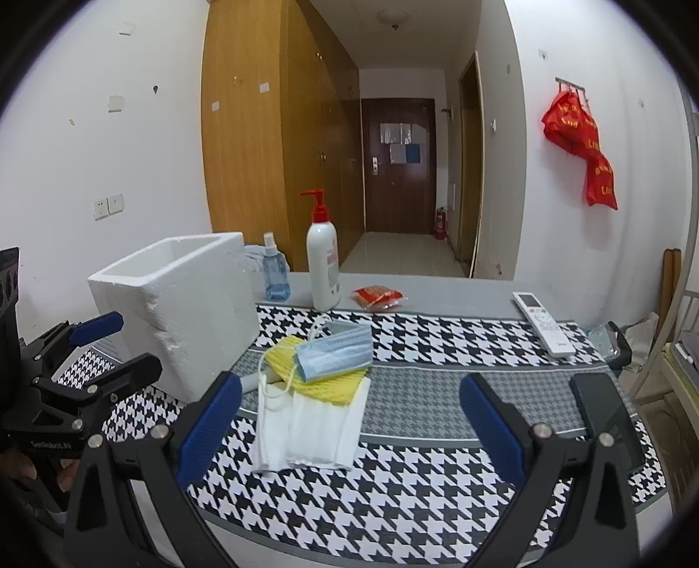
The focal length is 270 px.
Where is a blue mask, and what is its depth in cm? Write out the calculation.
Position in the image: (348, 350)
Endpoints: (294, 357), (372, 337)
Size in pixels = √((372 − 294)² + (357 − 337)²) = 81 px
Actual size ≈ 9.3 cm
Distance from the camera = focal length × actual size / size in pixels = 270 × 9.3 / 81 = 31.0 cm
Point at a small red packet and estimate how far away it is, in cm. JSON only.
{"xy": [375, 298], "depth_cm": 44.3}
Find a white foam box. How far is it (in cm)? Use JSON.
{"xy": [183, 294], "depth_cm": 23.8}
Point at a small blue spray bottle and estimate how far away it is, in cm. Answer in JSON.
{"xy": [278, 289], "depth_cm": 49.3}
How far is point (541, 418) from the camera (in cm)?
21.8
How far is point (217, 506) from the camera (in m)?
0.157
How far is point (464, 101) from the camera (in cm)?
193.9
